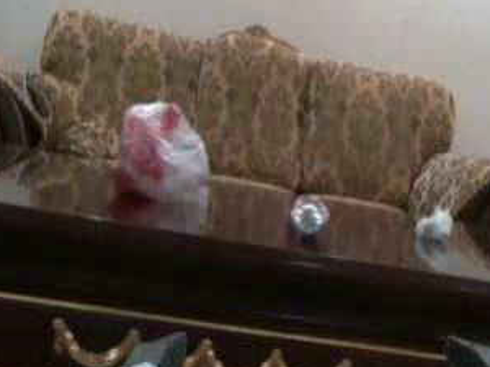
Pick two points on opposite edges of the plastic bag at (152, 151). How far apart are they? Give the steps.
Actual size ≈ 15.5 cm
Opposite edges: (120, 151), (204, 151)
Size in pixels = 204 − 120 = 84 px
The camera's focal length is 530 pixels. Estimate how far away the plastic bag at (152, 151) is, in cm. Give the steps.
Depth = focal length × actual size ÷ size in pixels = 530 × 15.5 ÷ 84 = 97.8 cm
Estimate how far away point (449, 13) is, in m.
3.006
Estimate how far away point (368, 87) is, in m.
2.670
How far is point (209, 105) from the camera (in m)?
2.594
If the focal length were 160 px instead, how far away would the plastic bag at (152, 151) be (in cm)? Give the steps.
Depth = focal length × actual size ÷ size in pixels = 160 × 15.5 ÷ 84 = 29.5 cm
